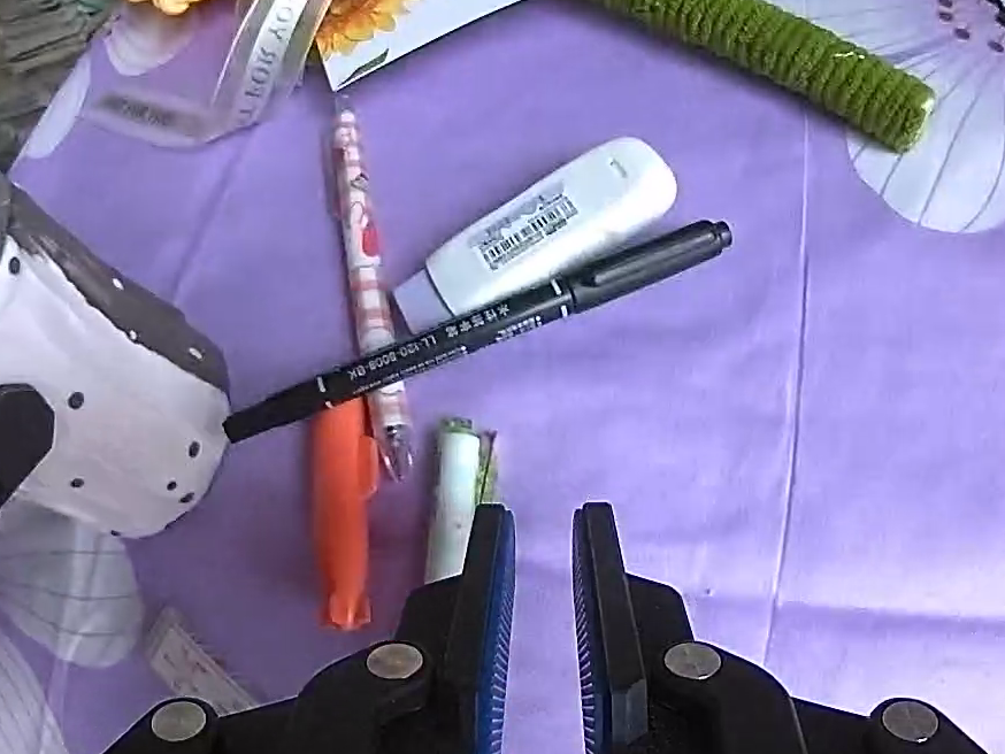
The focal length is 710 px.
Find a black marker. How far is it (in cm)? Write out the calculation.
Location: (485, 337)
Opposite edges: (225, 432), (729, 230)
Size in pixels = √((729 − 225)² + (432 − 230)²) = 543 px
Real size ≈ 14.0 cm
Distance from the camera = focal length × real size / size in pixels = 710 × 14.0 / 543 = 18.3 cm
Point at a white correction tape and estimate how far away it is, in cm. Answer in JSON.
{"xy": [554, 233], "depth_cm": 17.5}
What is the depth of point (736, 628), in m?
0.141
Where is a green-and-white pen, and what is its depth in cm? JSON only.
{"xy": [453, 510], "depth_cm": 15.9}
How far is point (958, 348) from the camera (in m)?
0.157
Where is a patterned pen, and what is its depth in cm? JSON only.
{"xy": [365, 268], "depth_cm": 19.5}
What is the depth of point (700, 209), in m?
0.189
